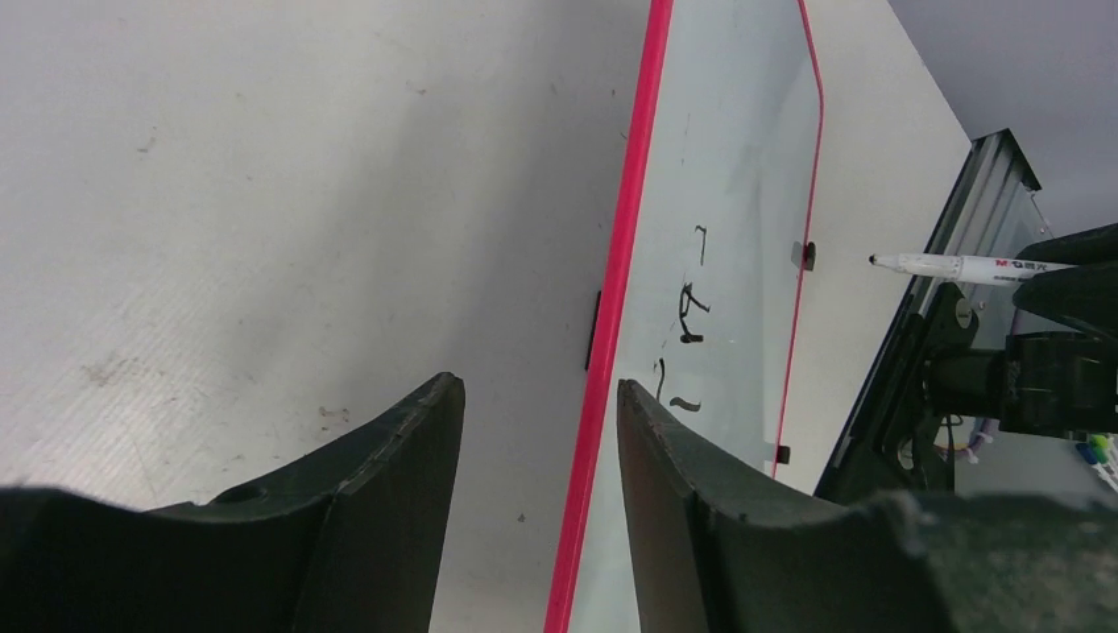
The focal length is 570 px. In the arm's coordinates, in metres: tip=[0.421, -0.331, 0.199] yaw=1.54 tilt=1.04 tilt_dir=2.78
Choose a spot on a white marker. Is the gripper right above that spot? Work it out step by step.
White marker: at (992, 271)
Going straight down, the gripper lands at: (388, 373)
Offset right in the picture ≈ 0.169 m
Offset up in the picture ≈ 0.040 m
Picture right, in the arm's axes = (cos(yaw), sin(yaw)) = (cos(1.54), sin(1.54)) = (0.031, 1.000)
Picture up, in the arm's axes = (-sin(yaw), cos(yaw)) = (-1.000, 0.031)
Move = offset right × picture right + offset up × picture up = 0.169 × (0.031, 1.000) + 0.040 × (-1.000, 0.031) = (-0.035, 0.170) m
Goal = tip + move = (0.421, -0.331) + (-0.035, 0.170) = (0.386, -0.161) m
Distance to move = √((-0.035)² + 0.170²) = 0.174 m
Lined up (within 0.02 m)? 0.174 ≥ 0.02, so no
